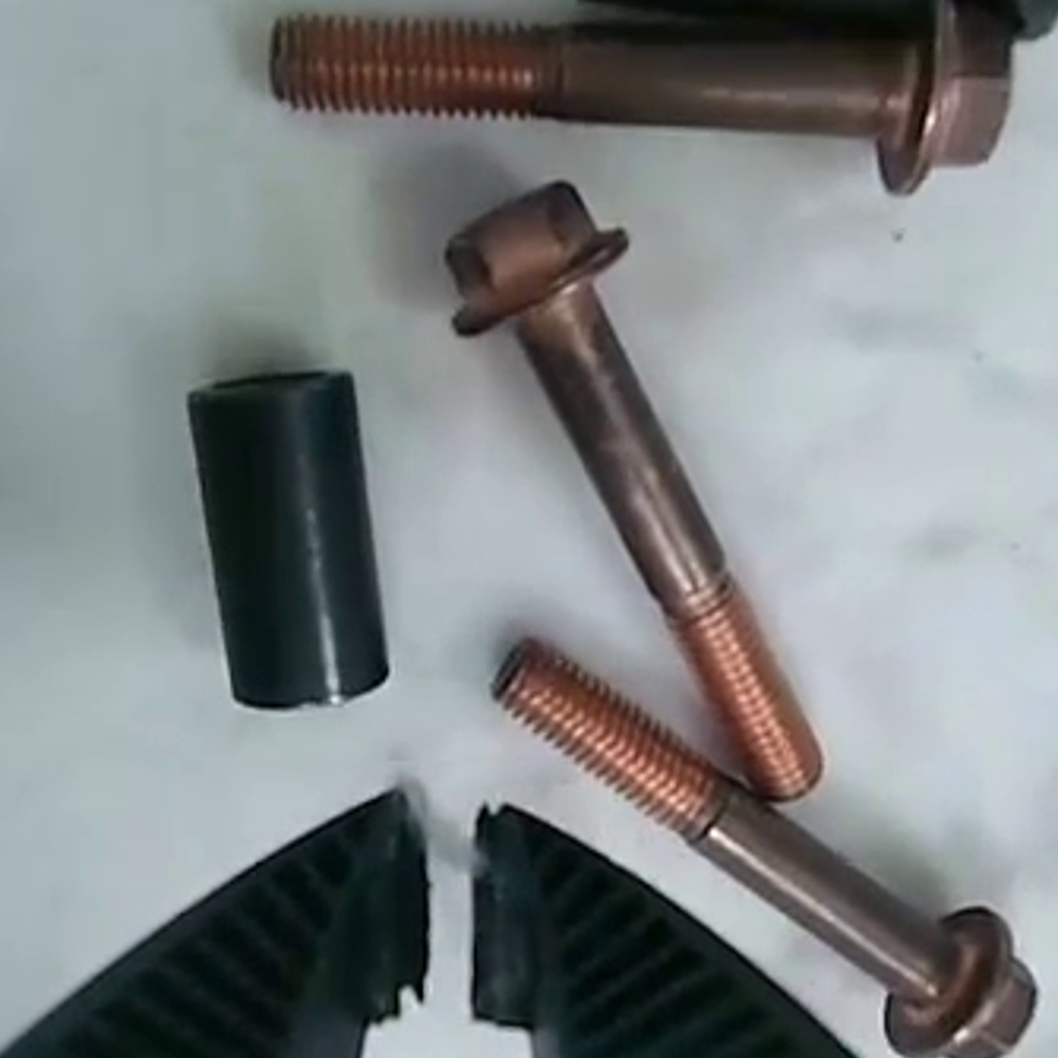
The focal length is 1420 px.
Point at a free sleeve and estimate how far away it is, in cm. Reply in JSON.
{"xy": [285, 535], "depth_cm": 14.8}
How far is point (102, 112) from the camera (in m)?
0.152
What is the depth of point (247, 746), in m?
0.169
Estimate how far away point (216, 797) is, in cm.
17.0
